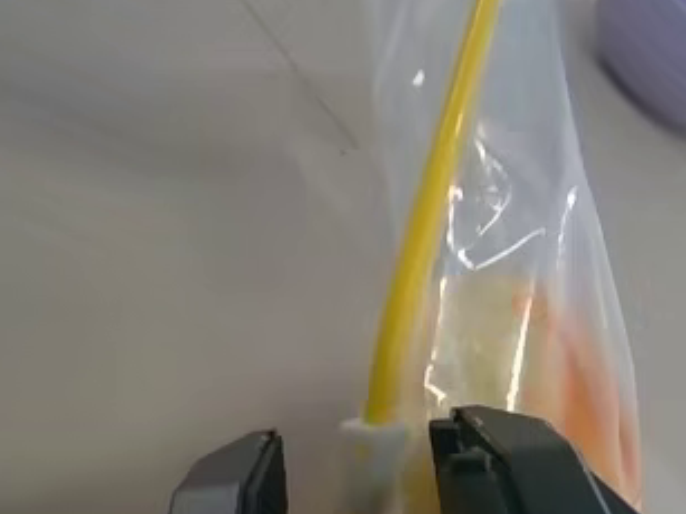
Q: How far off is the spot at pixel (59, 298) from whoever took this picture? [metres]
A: 0.170
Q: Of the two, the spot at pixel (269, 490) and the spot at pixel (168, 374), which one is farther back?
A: spot at pixel (168, 374)
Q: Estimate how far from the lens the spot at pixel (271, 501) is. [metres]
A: 0.082
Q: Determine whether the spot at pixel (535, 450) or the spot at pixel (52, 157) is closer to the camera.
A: spot at pixel (535, 450)
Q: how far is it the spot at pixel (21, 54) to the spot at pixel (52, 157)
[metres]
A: 0.034
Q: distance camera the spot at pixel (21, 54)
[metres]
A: 0.212
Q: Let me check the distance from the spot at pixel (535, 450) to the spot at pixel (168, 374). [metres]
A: 0.108
